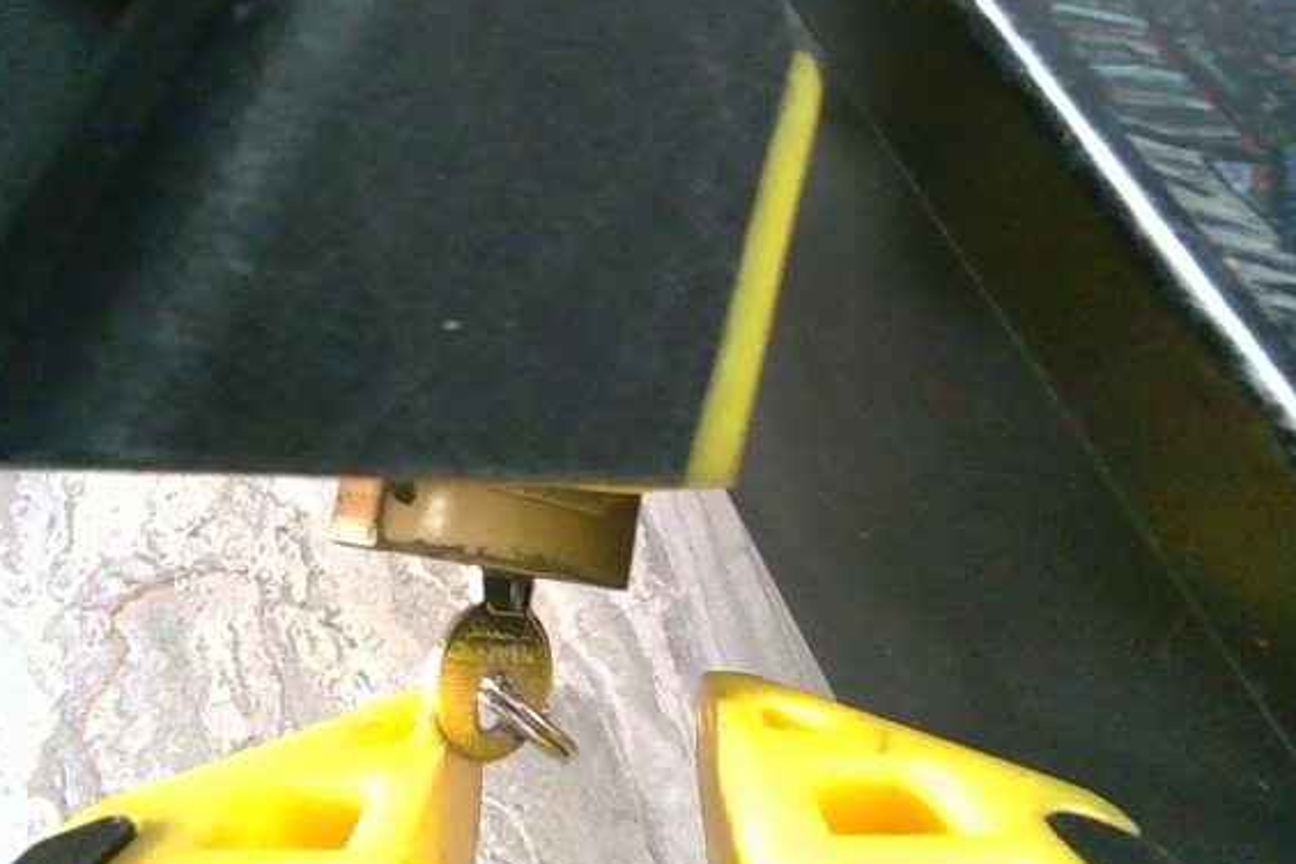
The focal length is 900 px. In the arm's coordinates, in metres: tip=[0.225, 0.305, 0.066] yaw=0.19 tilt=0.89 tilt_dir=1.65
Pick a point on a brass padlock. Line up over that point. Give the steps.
Brass padlock: at (499, 520)
Going straight down, the gripper lands at: (551, 749)
Error right in the image ≈ -0.010 m
Error up in the image ≈ 0.014 m
Image right, in the arm's axes = (cos(yaw), sin(yaw)) = (cos(0.19), sin(0.19)) = (0.982, 0.189)
Image up, in the arm's axes = (-sin(yaw), cos(yaw)) = (-0.189, 0.982)
Move = error right × image right + error up × image up = -0.010 × (0.982, 0.189) + 0.014 × (-0.189, 0.982) = (-0.012, 0.012) m
Target = tip + move = (0.225, 0.305) + (-0.012, 0.012) = (0.213, 0.317) m
Length of the move = √((-0.012)² + 0.012²) = 0.017 m
Lined up before moving (within 0.02 m)? 0.017 < 0.02, so yes
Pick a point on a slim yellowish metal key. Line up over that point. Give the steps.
Slim yellowish metal key: at (490, 662)
Going straight down, the gripper lands at: (551, 749)
Error right in the image ≈ -0.011 m
Error up in the image ≈ 0.004 m
Image right, in the arm's axes = (cos(yaw), sin(yaw)) = (cos(0.19), sin(0.19)) = (0.982, 0.189)
Image up, in the arm's axes = (-sin(yaw), cos(yaw)) = (-0.189, 0.982)
Move = error right × image right + error up × image up = -0.011 × (0.982, 0.189) + 0.004 × (-0.189, 0.982) = (-0.012, 0.002) m
Target = tip + move = (0.225, 0.305) + (-0.012, 0.002) = (0.213, 0.307) m
Length of the move = √((-0.012)² + 0.002²) = 0.012 m
Lined up before moving (within 0.02 m)? 0.012 < 0.02, so yes
